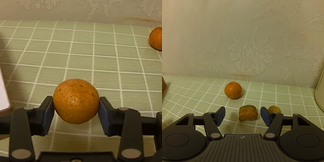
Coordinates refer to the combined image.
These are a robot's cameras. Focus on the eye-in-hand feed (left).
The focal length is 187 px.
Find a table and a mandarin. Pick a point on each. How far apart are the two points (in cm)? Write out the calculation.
Table: at (106, 46), depth ≈ 31.2 cm
Mandarin: at (75, 100), depth ≈ 13.3 cm
Gap in the image plane ≈ 7.0 cm
Depth gap = 31.2 - 13.3 = 17.9 cm
Distance = sqrt(gap in the image plane^2 + depth gap^2) = sqrt(7.0^2 + 17.9^2) = 19.2 cm
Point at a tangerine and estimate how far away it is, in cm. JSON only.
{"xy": [160, 38], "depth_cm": 29.3}
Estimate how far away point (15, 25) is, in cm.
35.9
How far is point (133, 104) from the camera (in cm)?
21.9
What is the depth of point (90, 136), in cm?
18.4
